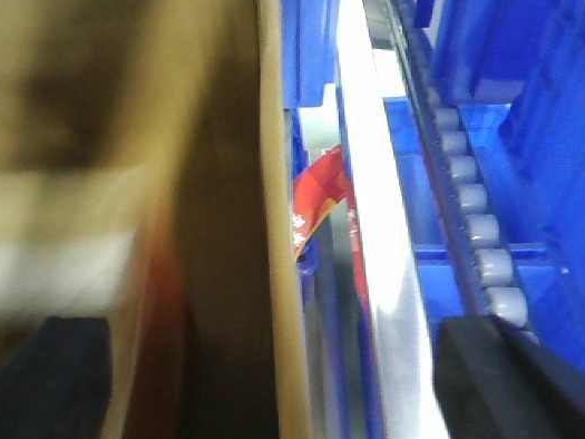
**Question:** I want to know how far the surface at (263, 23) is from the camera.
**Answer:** 18.7 cm

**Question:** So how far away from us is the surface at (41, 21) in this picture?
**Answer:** 26.9 cm

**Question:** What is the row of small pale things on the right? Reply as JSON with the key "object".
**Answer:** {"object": "rollers"}

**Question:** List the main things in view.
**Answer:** Brown box-like object, metal rail, rollers, blue plastic bins, red packet, dark gripper tips

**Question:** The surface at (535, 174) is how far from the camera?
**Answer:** 47.2 cm

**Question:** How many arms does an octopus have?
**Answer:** Eight

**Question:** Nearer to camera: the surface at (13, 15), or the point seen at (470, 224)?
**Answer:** the surface at (13, 15)

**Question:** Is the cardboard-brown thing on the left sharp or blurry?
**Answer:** Blurry

